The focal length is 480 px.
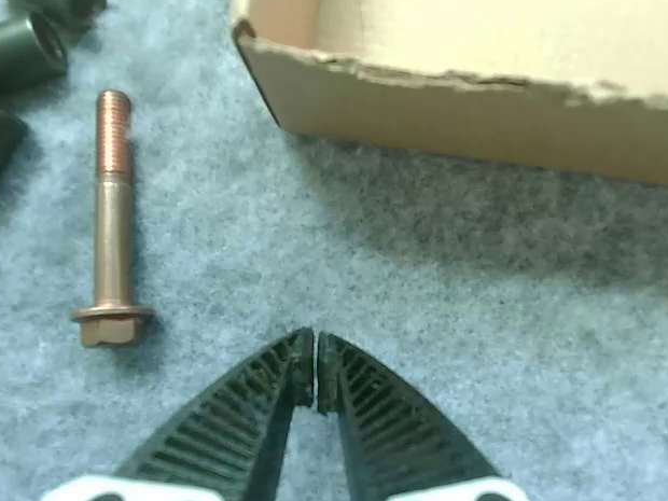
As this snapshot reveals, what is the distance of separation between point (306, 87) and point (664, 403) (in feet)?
0.40

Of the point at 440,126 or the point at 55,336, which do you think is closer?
the point at 440,126

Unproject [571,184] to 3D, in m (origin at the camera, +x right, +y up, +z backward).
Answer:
(0.067, 0.018, -0.135)

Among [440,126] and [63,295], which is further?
[63,295]

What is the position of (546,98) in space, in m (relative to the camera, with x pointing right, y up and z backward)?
(0.040, 0.029, -0.091)

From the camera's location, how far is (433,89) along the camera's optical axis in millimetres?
94

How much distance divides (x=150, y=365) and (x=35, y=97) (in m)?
0.09

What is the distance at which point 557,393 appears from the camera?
128 mm

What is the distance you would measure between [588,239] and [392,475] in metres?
0.09

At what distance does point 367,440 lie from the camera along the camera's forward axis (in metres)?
0.09

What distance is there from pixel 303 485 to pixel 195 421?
50 millimetres

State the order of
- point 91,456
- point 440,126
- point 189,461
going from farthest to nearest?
1. point 91,456
2. point 440,126
3. point 189,461

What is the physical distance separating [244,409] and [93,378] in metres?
0.06

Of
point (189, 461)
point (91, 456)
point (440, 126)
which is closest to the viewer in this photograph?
point (189, 461)

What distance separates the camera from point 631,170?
12.6 centimetres

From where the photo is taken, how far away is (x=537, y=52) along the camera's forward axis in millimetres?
140

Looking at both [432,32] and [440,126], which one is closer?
[440,126]

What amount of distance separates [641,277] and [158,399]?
13.6 cm

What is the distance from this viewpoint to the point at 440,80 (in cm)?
9.1

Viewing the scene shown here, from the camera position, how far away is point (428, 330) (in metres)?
0.13

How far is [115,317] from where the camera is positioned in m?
0.13

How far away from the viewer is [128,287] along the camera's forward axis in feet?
0.44

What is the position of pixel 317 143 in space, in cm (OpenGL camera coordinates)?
(-0.5, 3.1, -14.2)
